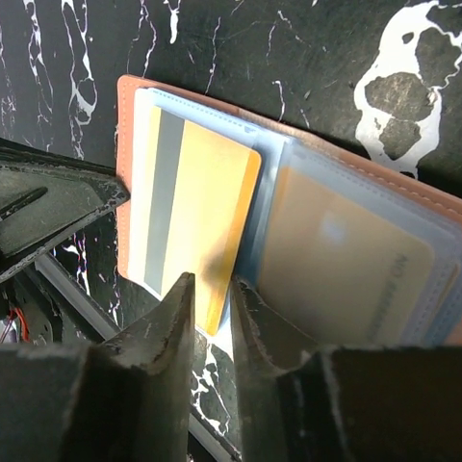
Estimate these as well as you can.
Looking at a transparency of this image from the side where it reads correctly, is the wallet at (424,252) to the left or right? right
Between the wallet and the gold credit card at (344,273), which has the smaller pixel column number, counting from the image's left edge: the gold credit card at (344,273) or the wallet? the gold credit card
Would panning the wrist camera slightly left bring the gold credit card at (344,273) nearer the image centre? no
